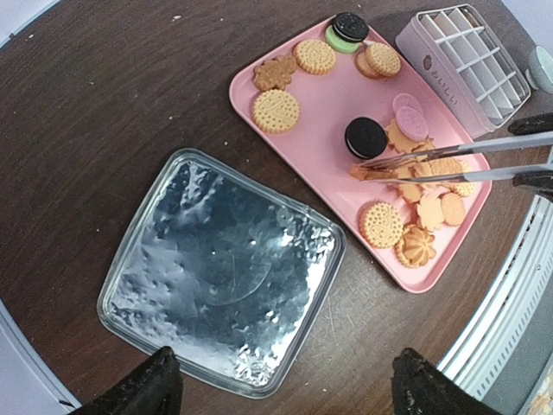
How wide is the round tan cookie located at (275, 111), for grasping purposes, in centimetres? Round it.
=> 5 cm
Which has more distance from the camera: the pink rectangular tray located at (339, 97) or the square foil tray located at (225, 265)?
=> the pink rectangular tray
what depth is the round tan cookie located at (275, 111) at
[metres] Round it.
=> 0.27 m
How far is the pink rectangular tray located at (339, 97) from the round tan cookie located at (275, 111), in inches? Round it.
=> 3 in
